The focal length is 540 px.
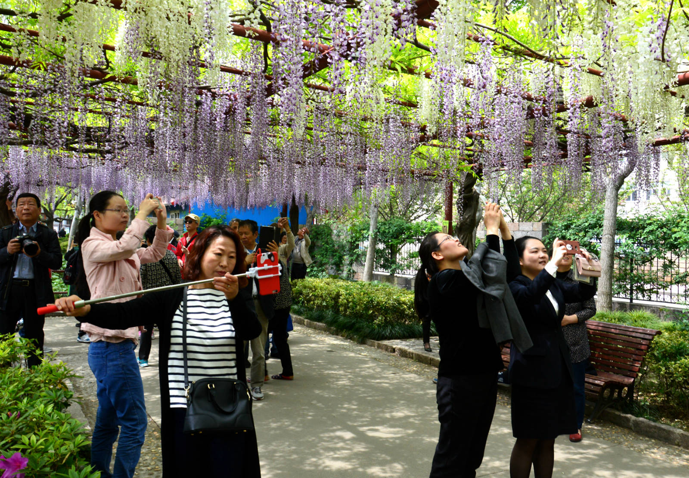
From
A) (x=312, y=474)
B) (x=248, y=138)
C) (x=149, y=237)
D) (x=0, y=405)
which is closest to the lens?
(x=0, y=405)

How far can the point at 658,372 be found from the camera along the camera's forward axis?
448 centimetres

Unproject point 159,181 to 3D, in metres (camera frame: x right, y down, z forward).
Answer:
(-4.81, -1.50, 14.16)

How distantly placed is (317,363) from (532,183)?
5465 millimetres

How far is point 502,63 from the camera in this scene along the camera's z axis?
24.0 ft

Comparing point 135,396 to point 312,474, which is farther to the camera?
point 312,474

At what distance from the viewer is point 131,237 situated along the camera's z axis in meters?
2.72

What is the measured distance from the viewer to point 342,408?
15.8 ft

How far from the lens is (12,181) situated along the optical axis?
11.8m

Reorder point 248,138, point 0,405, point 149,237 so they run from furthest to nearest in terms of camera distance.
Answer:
point 248,138 → point 149,237 → point 0,405

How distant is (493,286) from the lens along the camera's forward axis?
2.51 m

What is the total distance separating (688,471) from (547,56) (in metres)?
4.07

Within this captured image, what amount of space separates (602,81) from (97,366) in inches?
241

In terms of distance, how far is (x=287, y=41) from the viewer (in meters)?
5.07

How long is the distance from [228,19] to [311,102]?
3.85 meters

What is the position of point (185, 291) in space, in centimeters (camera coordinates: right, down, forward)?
(-66, 22, 225)

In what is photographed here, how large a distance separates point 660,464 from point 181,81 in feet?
18.5

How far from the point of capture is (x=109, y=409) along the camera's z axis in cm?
271

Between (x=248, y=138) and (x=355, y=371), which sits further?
(x=248, y=138)

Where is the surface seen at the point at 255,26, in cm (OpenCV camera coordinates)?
(-80, -191, 488)

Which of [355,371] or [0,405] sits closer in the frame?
[0,405]

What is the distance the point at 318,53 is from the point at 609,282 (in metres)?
6.51

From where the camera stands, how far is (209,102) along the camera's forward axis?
25.8 ft
